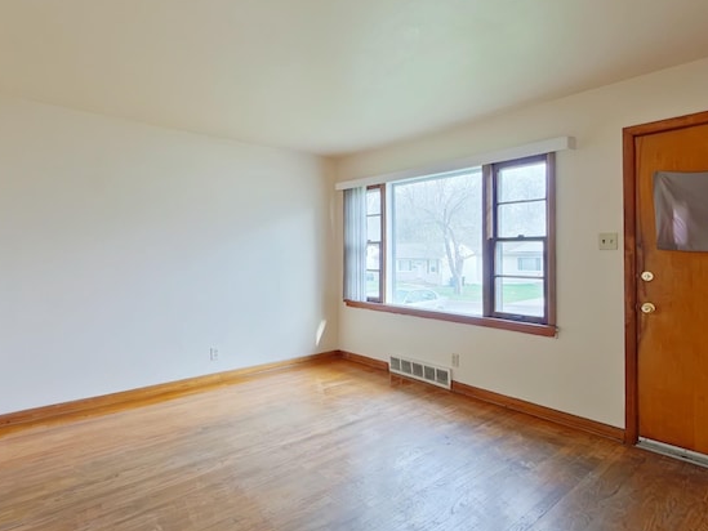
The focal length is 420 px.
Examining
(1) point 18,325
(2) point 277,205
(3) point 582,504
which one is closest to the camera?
(3) point 582,504

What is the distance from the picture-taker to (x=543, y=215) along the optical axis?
3.42 m

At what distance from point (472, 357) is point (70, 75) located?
12.6ft

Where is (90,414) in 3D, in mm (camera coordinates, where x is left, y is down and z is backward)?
(2162, 1219, -3492)

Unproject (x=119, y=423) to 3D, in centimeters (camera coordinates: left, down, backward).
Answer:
(183, 123, -332)

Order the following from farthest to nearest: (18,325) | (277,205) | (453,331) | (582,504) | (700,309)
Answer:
(277,205)
(453,331)
(18,325)
(700,309)
(582,504)

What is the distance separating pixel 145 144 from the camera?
3.82 metres

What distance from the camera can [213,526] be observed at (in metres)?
2.09

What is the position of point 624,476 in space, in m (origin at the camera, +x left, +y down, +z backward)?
(-1.59, 1.23, -2.52)

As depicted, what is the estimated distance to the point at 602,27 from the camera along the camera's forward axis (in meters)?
2.19

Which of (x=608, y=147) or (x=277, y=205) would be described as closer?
(x=608, y=147)

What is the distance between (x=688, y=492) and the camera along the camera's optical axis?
2.35 meters

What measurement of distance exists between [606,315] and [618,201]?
82 centimetres

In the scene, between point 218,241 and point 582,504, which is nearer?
point 582,504

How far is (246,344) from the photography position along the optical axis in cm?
456

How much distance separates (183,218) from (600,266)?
3631mm

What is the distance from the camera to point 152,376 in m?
3.93

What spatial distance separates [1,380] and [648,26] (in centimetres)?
487

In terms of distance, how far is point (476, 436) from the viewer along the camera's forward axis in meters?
3.07

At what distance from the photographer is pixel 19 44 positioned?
7.71 ft

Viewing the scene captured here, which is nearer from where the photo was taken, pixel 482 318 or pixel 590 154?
pixel 590 154

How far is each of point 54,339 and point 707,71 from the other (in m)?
5.04

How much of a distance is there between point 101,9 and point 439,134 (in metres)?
2.99
